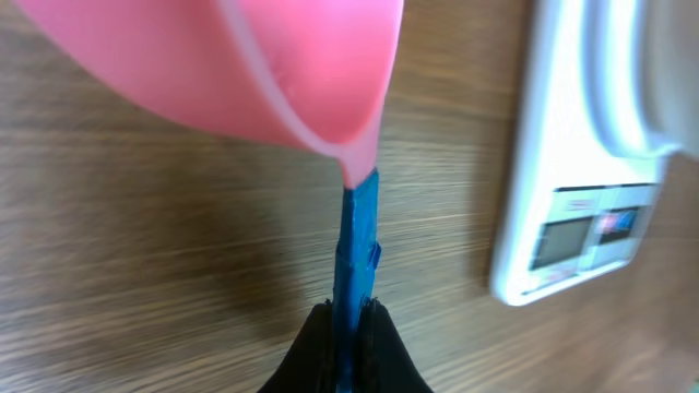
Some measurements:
farthest of the point at (x=178, y=128) and the point at (x=384, y=117): point at (x=384, y=117)
est. distance the point at (x=132, y=212) to the point at (x=513, y=181) (inches): 6.0
the point at (x=524, y=56) observed depth (inches): 6.5
proximity winner the point at (x=48, y=47) vs the point at (x=513, y=181): point at (x=48, y=47)
the point at (x=132, y=212) distance from viewpoint (inches): 3.4
the point at (x=489, y=98) observed depth (inches): 6.1
